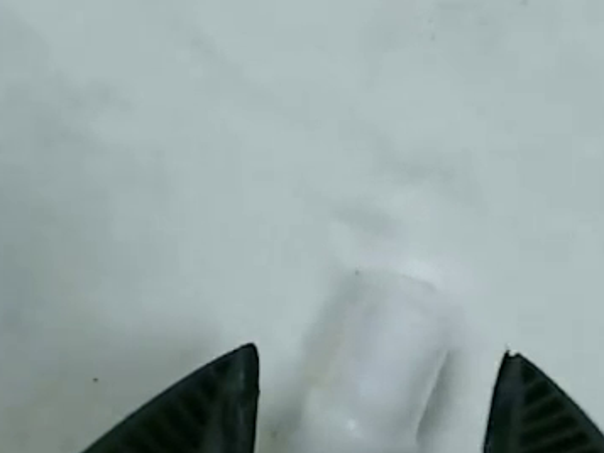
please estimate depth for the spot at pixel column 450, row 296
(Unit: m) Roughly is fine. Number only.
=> 0.15
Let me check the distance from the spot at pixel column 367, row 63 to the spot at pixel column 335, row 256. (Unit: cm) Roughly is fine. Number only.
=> 4
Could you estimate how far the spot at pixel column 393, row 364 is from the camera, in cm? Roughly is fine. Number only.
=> 15
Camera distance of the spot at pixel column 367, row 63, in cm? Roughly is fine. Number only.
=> 14
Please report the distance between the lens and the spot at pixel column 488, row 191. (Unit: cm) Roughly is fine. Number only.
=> 14
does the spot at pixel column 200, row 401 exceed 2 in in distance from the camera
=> Yes
